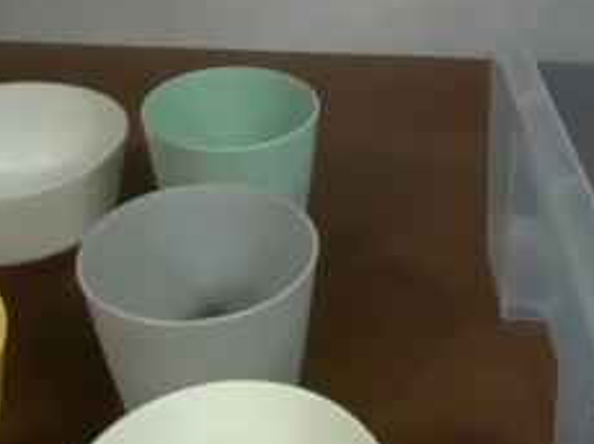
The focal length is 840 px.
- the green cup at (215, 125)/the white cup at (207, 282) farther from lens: The green cup.
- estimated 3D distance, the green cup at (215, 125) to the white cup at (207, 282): 9.9 cm.
